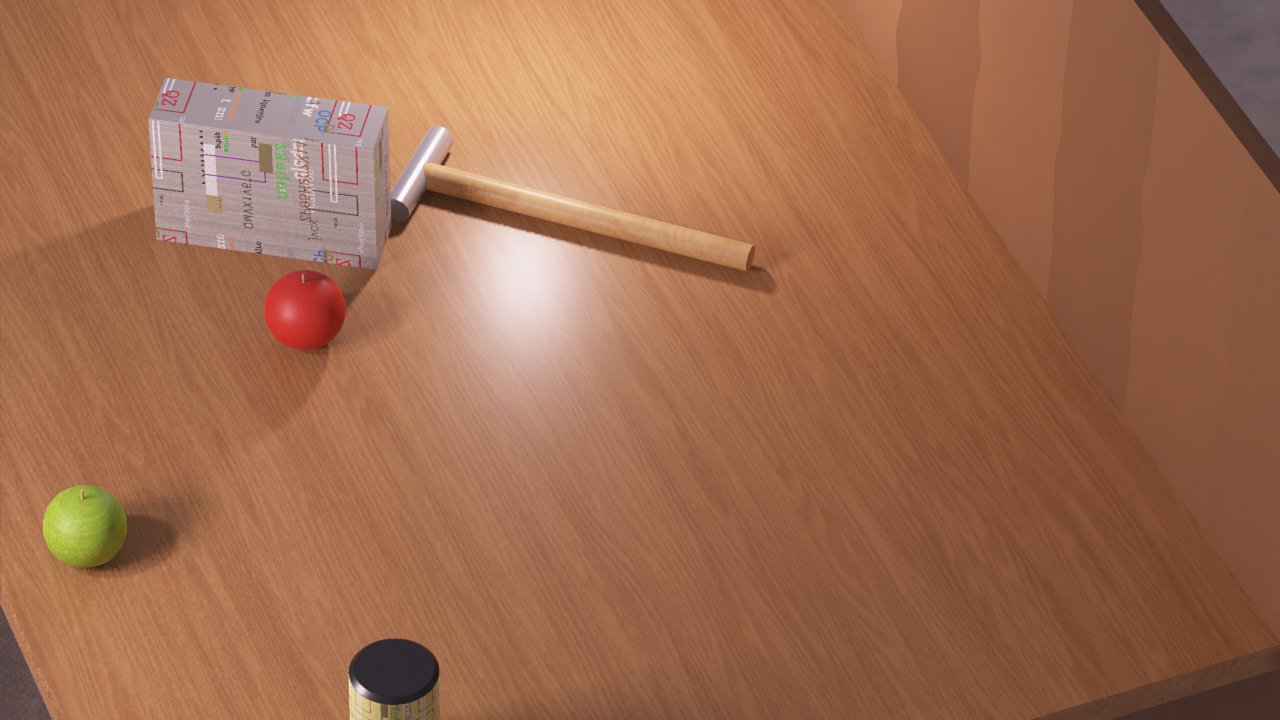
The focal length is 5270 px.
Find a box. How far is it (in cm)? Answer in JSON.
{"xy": [271, 173], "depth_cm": 474.9}
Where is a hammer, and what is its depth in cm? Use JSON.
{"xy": [552, 207], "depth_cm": 483.9}
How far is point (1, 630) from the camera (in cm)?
540.1
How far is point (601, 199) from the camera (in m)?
4.881
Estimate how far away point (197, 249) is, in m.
4.824
